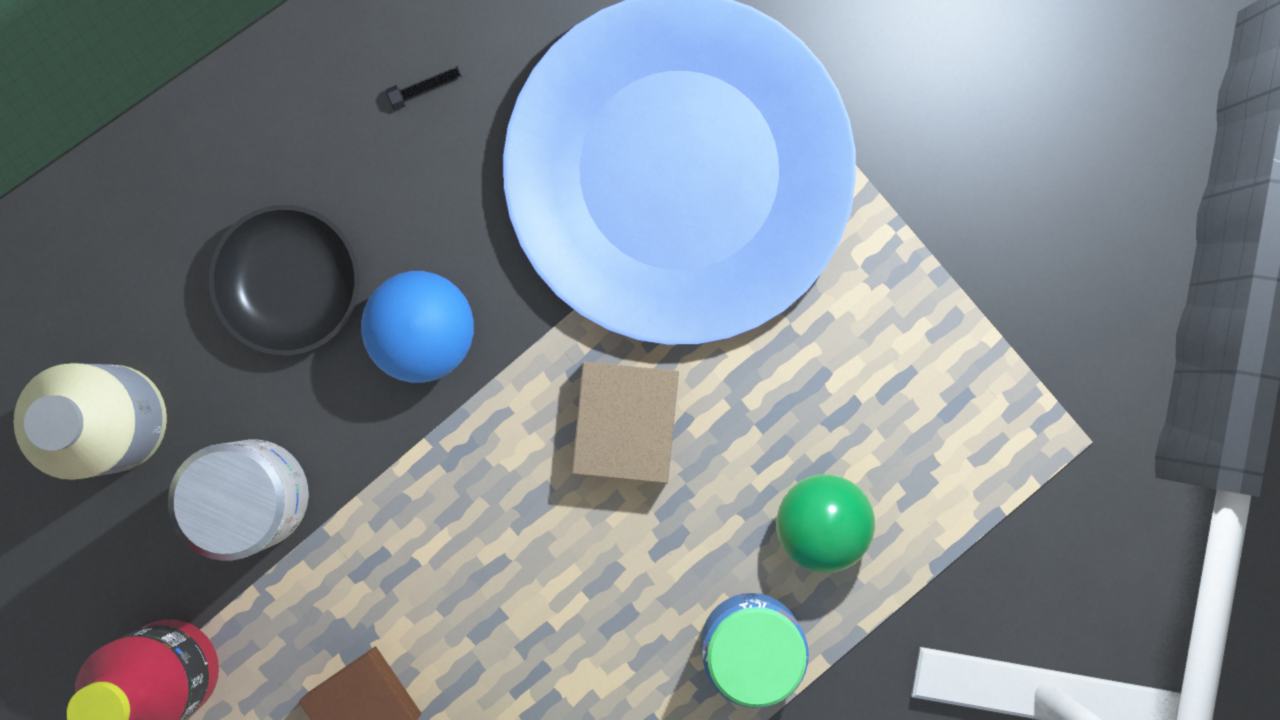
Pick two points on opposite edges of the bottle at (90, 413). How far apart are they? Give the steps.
Actual size ≈ 6.3 cm
Edge pixels: (90, 364), (90, 476)
Apparent size = 476 - 364 = 112 px
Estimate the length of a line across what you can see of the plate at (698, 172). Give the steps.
Actual size ≈ 21.0 cm
Edge pixels: (504, 172), (855, 172)
Apparent size = 855 - 504 = 351 px
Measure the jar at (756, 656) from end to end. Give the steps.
Actual size ≈ 6.9 cm
Edge pixels: (728, 599), (779, 701)
Apparent size = √((779 - 728)² + (701 - 599)²) = 114 px
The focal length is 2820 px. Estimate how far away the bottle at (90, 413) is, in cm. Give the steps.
Distance = focal length × actual size / apparent size = 2820 × 6.3 / 112 = 158.6 cm
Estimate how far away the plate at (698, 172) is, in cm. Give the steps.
Distance = focal length × actual size / apparent size = 2820 × 21.0 / 351 = 168.7 cm
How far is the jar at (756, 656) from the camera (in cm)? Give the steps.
Distance = focal length × actual size / apparent size = 2820 × 6.9 / 114 = 170.7 cm
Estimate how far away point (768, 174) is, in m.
1.707
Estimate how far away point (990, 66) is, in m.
1.714
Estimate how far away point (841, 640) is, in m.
1.709
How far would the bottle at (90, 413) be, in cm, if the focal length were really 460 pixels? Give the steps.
Distance = focal length × actual size / apparent size = 460 × 6.3 / 112 = 25.9 cm
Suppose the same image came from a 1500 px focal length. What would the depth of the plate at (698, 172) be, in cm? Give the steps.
Distance = focal length × actual size / apparent size = 1500 × 21.0 / 351 = 89.7 cm
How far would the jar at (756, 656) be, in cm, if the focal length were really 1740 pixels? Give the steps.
Distance = focal length × actual size / apparent size = 1740 × 6.9 / 114 = 105.3 cm
